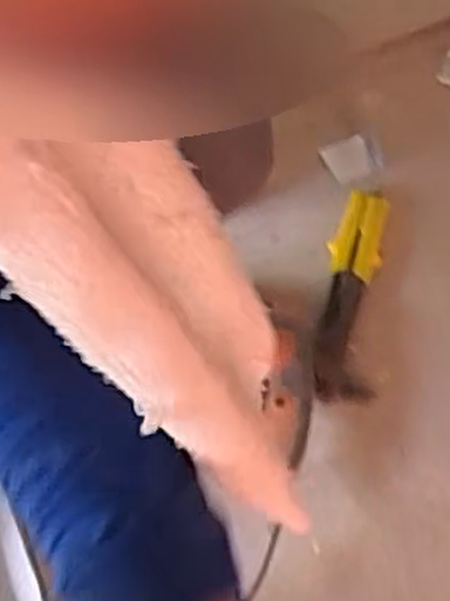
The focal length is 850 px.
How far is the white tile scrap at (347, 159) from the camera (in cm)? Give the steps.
Edge pixels: (319, 158), (366, 142)
Actual size across the line of sight ≈ 6.1 cm
Size in the image = sqrt((366 - 319)^2 + (158 - 142)^2) = 50 px
Distance = focal length * actual size / size in the image = 850 * 6.1 / 50 = 103.7 cm
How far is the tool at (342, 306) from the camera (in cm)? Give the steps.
Edge pixels: (357, 190), (341, 399)
Actual size across the line of sight ≈ 24.2 cm
Size in the image = sqrt((357 - 341)^2 + (399 - 190)^2) = 210 px
Distance = focal length * actual size / size in the image = 850 * 24.2 / 210 = 98.0 cm
